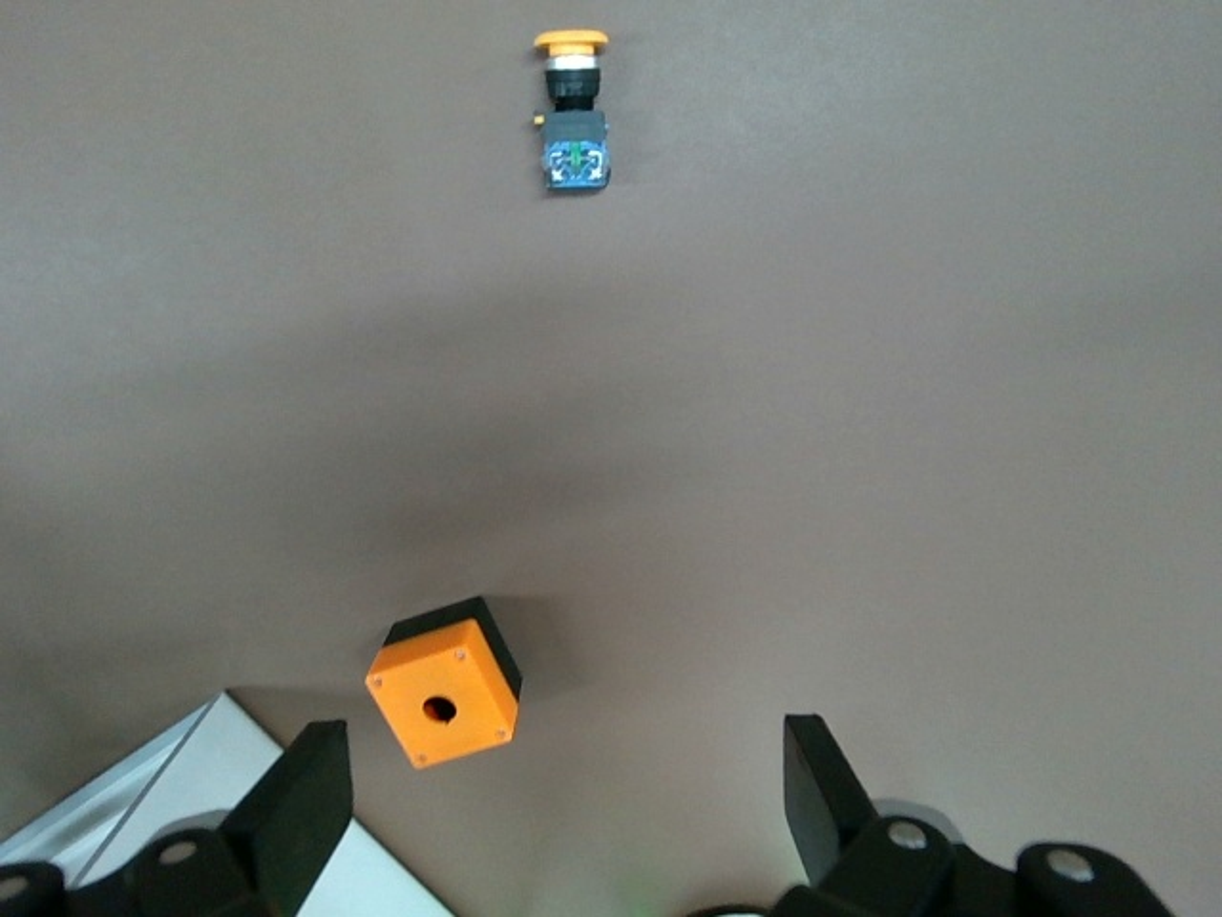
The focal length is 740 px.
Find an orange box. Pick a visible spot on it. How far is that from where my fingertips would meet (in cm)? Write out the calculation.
Where the fingertips would meet: at (566, 730), depth ≈ 16.4 cm
Orange box: at (443, 679), depth ≈ 46.2 cm
Ahead = object depth - fingertip depth = 46.2 - 16.4 = 29.8 cm
Right of the fingertips ≈ -9.7 cm
Down from the fingertips ≈ 7.7 cm
Straight-line distance = sqrt(ahead^2 + right^2 + down^2) = sqrt(29.8^2 + (-9.7)^2 + 7.7^2) = 32.3 cm
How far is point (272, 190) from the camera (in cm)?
42.4
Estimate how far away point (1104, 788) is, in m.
0.573
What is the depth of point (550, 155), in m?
0.394
